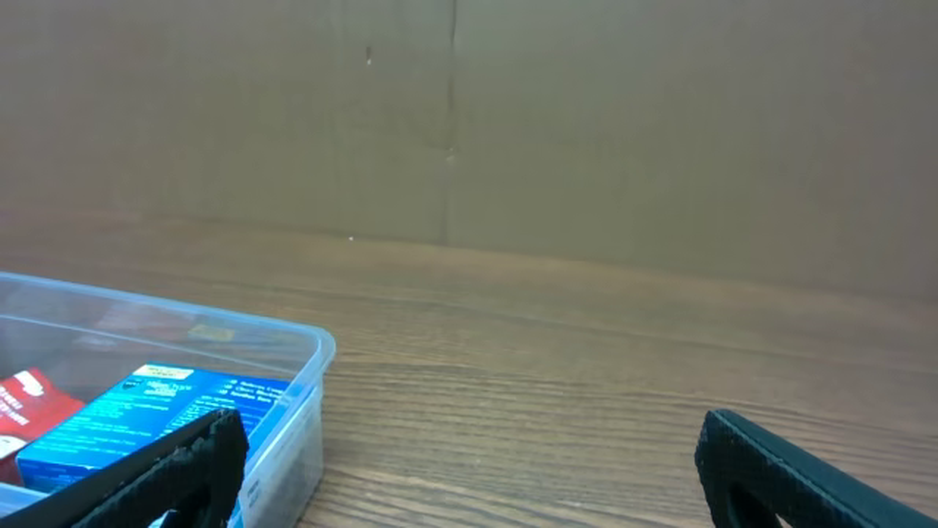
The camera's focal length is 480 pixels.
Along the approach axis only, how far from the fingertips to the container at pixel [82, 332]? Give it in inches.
approx. 7.8 inches
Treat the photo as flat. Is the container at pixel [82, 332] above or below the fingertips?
above
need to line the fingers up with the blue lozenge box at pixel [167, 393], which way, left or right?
left
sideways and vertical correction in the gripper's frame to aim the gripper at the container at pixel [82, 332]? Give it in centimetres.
26.2 centimetres to the left, 10.6 centimetres down
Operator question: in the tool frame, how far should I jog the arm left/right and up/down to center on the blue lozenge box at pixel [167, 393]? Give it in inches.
6.6 inches to the left, 4.2 inches down
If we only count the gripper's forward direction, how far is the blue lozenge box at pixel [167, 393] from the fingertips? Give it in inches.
approx. 5.4 inches
